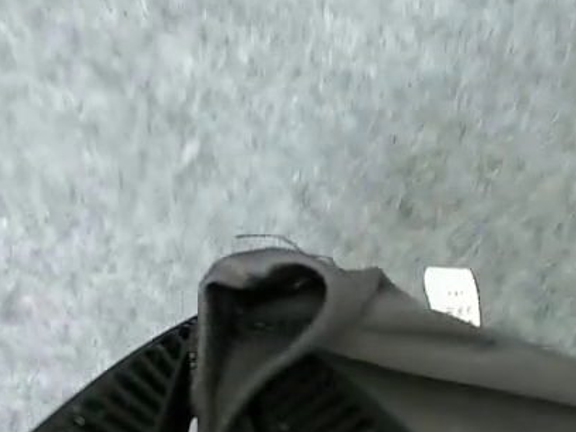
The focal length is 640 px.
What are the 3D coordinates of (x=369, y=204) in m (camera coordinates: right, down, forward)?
(0.027, -0.004, 0.214)

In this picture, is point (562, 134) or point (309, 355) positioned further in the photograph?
point (562, 134)

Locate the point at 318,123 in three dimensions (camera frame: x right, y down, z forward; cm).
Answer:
(1.0, -2.9, 20.7)

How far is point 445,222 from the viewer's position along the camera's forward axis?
21.8 cm

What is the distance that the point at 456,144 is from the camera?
0.214 m

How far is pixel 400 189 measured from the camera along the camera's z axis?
8.44 inches

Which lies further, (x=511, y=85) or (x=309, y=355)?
(x=511, y=85)

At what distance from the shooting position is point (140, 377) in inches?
4.31

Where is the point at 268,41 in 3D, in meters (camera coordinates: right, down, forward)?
(-0.006, -0.054, 0.200)

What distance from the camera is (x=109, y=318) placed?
0.209 metres

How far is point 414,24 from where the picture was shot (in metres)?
0.205

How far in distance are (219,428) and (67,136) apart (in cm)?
11.9

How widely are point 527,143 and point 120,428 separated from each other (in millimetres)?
169

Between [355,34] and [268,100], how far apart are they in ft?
0.110

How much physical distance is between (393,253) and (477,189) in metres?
0.035

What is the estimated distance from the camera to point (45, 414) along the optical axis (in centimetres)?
21.0

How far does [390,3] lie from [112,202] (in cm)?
10.7

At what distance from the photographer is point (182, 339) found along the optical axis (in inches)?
4.88

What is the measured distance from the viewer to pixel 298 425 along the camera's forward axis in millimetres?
99

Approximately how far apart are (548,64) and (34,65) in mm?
161
